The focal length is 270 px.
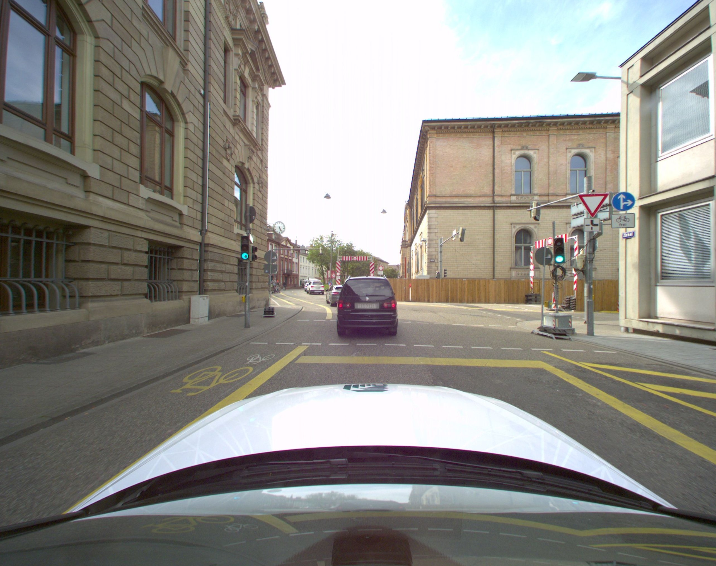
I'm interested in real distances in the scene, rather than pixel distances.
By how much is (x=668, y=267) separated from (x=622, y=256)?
1.09m

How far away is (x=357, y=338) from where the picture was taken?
7221mm

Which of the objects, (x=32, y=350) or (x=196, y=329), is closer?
(x=32, y=350)

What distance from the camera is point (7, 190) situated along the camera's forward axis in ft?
15.2

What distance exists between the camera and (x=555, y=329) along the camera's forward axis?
7.95 m

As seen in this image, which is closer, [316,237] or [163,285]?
[163,285]

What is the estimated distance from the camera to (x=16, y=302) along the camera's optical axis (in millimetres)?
4916

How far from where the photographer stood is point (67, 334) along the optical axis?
559 centimetres

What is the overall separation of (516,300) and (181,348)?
23.5 m

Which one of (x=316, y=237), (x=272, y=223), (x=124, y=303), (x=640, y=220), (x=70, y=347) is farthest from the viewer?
(x=316, y=237)

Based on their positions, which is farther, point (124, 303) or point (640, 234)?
point (640, 234)

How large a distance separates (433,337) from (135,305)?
810 cm

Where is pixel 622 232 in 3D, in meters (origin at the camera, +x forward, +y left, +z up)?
(8.67, -8.63, 1.63)

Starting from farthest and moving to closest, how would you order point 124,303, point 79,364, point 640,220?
point 640,220 → point 124,303 → point 79,364

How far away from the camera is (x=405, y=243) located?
5826 centimetres

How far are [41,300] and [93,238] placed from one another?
5.25 ft

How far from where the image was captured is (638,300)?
27.0 feet

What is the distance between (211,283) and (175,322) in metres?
2.34

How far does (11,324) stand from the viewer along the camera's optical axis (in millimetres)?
4683

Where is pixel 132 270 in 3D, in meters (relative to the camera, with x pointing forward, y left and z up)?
(7.28, 5.98, 0.34)

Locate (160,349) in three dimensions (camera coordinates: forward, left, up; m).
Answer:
(6.13, 4.42, -1.46)

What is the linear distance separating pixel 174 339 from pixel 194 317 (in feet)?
8.73

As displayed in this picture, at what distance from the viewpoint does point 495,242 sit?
89.6 ft
